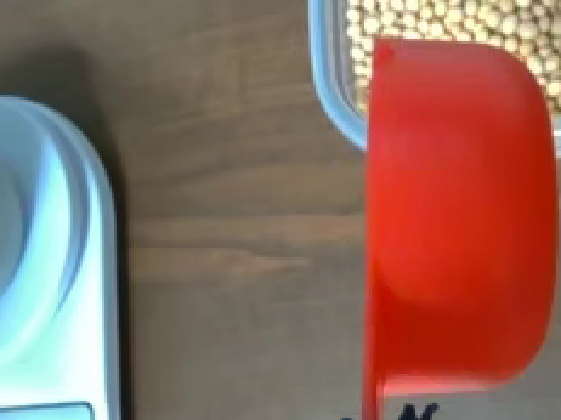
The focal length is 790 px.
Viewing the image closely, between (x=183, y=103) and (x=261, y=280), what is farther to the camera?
(x=183, y=103)

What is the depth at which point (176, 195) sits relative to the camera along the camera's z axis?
0.403 meters

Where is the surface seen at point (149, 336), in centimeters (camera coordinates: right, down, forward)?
(-6.3, 6.2, 39.6)

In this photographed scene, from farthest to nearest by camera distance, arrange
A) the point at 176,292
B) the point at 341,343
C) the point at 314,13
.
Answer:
the point at 176,292, the point at 341,343, the point at 314,13

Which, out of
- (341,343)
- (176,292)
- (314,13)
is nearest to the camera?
(314,13)

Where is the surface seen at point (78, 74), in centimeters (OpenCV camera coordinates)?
(-10.8, -7.4, 44.4)

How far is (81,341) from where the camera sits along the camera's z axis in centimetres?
38.3

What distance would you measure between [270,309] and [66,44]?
0.195 m

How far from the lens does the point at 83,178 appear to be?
1.307 ft

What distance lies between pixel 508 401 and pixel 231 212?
0.517ft

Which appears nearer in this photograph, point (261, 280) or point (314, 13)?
point (314, 13)

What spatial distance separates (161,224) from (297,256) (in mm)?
76

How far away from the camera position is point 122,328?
402 millimetres

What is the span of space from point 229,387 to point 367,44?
172mm

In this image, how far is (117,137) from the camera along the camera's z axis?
42.5 cm

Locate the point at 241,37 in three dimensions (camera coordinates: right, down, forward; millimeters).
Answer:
(-18, -87, 404)

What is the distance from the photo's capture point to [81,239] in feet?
1.273

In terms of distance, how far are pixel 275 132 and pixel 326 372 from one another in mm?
118

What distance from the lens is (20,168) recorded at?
0.393 metres

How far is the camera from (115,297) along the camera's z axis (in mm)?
391

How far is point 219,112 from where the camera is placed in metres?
0.402

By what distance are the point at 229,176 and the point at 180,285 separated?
59 millimetres

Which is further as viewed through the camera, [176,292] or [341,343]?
[176,292]
